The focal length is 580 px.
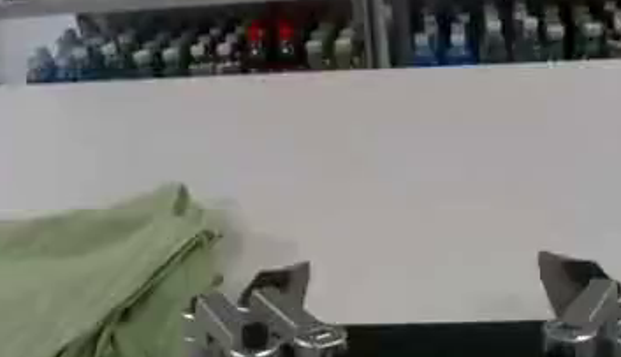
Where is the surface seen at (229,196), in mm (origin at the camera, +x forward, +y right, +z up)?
(448, -57, -12)

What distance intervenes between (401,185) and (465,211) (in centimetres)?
5.7

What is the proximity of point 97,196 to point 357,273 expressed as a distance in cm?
23.4

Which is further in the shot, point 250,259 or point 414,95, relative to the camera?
point 414,95

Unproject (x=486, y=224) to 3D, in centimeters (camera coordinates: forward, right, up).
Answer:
(36.5, 11.3, -3.0)

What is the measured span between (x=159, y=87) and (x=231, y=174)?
0.764 ft

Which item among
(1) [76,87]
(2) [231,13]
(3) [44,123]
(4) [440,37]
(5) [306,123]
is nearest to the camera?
(5) [306,123]

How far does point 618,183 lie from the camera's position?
1.224 ft

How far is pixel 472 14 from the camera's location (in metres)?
1.37

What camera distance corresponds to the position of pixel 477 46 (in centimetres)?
129.5

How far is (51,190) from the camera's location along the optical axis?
502 millimetres

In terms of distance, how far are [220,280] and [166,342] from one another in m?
0.05

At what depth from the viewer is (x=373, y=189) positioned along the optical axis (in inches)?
16.66

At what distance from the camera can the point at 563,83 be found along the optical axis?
0.52 meters

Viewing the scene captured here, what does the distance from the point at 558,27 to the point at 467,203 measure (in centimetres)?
99.9

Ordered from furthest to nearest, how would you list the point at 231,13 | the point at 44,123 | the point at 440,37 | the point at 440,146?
the point at 231,13, the point at 440,37, the point at 44,123, the point at 440,146

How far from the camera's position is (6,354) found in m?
0.34

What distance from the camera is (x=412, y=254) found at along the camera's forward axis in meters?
0.35

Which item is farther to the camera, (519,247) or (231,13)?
(231,13)

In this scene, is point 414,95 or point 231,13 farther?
point 231,13

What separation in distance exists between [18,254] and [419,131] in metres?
0.30

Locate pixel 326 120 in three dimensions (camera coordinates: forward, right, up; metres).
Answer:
(0.530, 0.016, 0.052)

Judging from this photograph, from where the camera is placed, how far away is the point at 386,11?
1212mm
